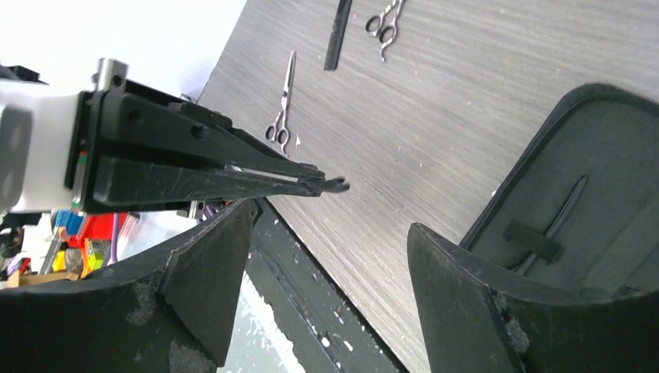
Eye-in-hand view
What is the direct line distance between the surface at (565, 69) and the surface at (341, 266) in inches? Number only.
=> 11.8
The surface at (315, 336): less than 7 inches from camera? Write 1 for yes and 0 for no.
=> 0
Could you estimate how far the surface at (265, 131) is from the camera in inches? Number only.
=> 21.2
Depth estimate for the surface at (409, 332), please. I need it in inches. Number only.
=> 13.4
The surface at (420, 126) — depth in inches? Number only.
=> 14.6
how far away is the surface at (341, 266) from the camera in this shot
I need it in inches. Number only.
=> 16.0
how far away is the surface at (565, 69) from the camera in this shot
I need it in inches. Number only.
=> 11.4
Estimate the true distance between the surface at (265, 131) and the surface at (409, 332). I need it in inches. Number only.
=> 14.2
